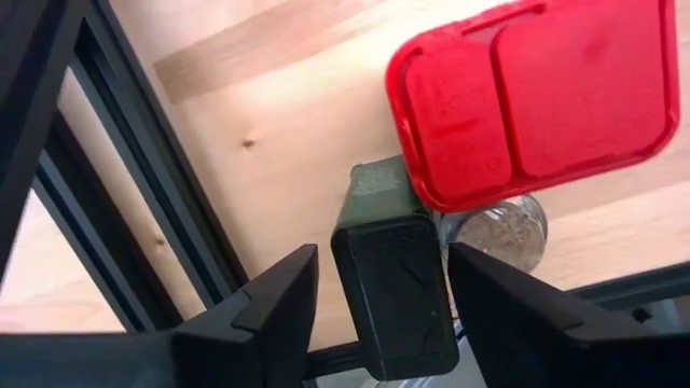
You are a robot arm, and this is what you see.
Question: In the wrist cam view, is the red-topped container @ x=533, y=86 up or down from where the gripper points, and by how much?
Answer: up by 5.2 centimeters

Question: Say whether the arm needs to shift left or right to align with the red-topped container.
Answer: right

